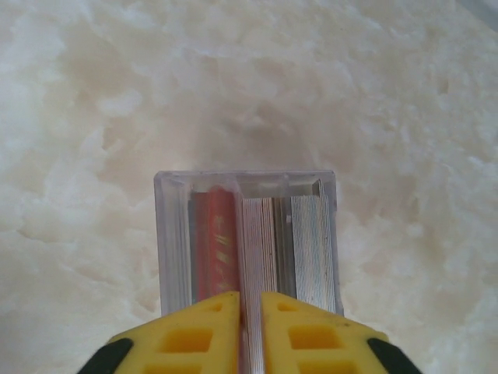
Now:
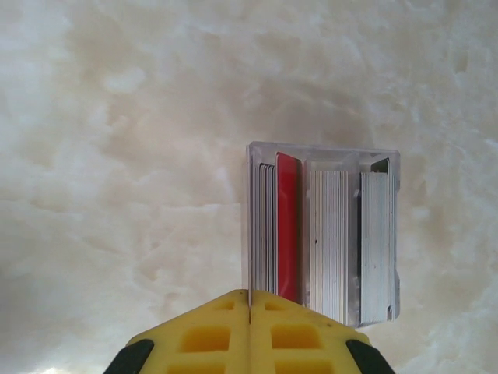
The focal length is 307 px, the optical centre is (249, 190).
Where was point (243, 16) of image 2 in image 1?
[240, 40]
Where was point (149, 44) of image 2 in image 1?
[145, 67]
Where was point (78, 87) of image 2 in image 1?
[72, 110]
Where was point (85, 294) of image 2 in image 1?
[78, 330]
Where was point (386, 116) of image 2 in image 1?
[378, 136]
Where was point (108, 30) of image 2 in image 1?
[104, 52]
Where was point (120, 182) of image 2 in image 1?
[116, 208]
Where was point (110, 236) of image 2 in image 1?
[106, 265]
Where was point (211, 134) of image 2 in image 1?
[210, 156]
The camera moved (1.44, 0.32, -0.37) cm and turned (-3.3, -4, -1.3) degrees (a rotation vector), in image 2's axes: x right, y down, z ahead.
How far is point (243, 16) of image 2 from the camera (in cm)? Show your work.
Same point in image 1: (240, 40)
Lens distortion: small
Corrected for the turn = (240, 40) rotated by (3.3, 4, 1.3) degrees = (265, 17)
Disparity in x = 265 − 243 = 22 px
Pixels from centre = 265 − 249 = 16 px
Depth = (focal length × move right − pixels from centre × move ahead) ÷ disparity = (307 × 1.44 − 16 × (-0.37)) ÷ 22 = (442.08 − (-5.92)) ÷ 22 = 448 ÷ 22 = 20.4 cm
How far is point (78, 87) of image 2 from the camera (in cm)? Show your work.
Same point in image 1: (72, 110)
Lens distortion: small
Corrected for the turn = (72, 110) rotated by (3.3, 4, 1.3) degrees = (99, 90)
Disparity in x = 99 − 78 = 21 px
Pixels from centre = 99 − 249 = -150 px
Depth = (focal length × move right − pixels from centre × move ahead) ÷ disparity = (307 × 1.44 − (-150) × (-0.37)) ÷ 21 = (442.08 − 55.5) ÷ 21 = 386.58 ÷ 21 = 18.4 cm
